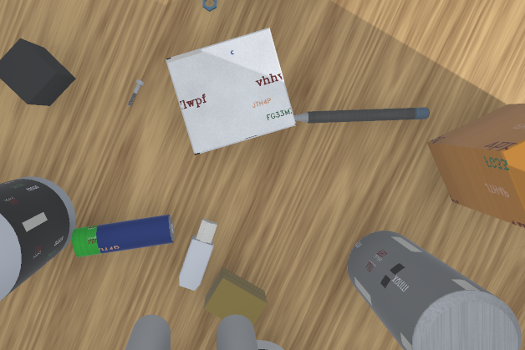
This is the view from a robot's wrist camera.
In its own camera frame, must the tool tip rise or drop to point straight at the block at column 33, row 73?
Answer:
Up.
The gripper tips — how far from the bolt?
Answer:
25.8 cm.
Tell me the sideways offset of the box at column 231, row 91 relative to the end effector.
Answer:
Right: 1.6 cm.
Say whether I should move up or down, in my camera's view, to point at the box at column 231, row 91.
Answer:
Up.
